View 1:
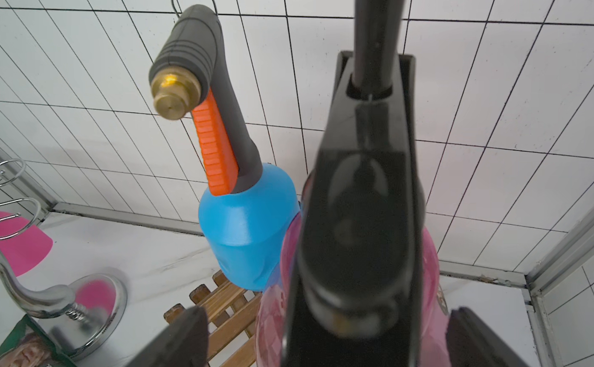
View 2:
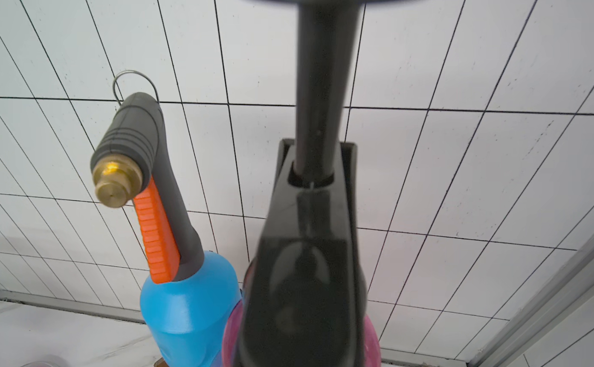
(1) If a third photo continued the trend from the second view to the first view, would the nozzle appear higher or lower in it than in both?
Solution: Higher
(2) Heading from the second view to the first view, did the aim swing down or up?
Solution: Down
